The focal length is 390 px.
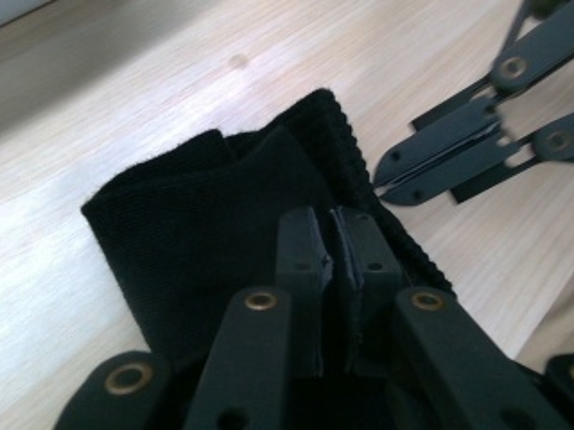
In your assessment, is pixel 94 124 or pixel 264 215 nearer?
pixel 264 215

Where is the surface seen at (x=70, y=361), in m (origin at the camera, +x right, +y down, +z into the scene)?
(-0.060, 0.040, 0.106)

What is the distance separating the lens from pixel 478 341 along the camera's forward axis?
0.059 meters

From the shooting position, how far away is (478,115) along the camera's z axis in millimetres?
102

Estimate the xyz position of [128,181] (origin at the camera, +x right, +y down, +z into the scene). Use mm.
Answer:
(-35, -7, 85)

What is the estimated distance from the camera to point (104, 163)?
0.118 metres

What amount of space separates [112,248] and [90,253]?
3.5 centimetres

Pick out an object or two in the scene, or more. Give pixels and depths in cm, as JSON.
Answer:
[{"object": "cloth", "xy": [201, 215], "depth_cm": 8.5}]

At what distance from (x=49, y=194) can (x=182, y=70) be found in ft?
0.189

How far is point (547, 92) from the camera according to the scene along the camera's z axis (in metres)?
0.179

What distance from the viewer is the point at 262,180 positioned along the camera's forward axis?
89 millimetres

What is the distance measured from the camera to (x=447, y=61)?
6.52 inches

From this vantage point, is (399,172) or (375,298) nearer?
(375,298)

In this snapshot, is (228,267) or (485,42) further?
(485,42)

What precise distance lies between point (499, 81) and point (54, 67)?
0.425 feet

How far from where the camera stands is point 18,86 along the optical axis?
0.378 ft

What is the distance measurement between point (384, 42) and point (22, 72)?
0.427ft

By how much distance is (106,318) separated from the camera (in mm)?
110
